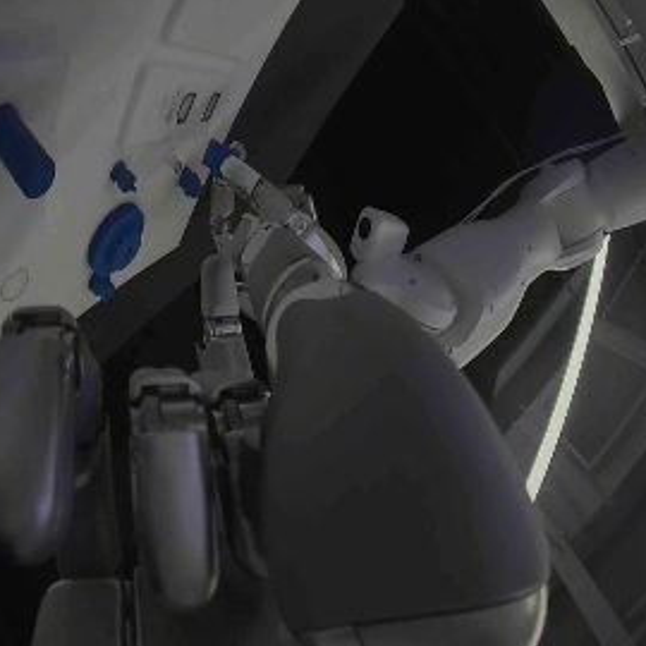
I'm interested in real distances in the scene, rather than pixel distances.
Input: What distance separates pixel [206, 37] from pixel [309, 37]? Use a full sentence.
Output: The estimated distance from pixel [309, 37] to pixel [206, 37] is 20.5 cm.
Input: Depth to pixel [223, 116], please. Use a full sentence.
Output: From the viewpoint of this photo, pixel [223, 116] is 29.7 cm away.
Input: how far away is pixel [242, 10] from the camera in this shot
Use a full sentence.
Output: Pixel [242, 10] appears at a camera distance of 20.0 cm.
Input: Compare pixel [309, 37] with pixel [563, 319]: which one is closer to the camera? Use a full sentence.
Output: Out of pixel [309, 37] and pixel [563, 319], closest to the camera is pixel [309, 37].
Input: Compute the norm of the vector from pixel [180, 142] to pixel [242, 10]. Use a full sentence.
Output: Measured point to point, pixel [180, 142] and pixel [242, 10] are 10.6 cm apart.
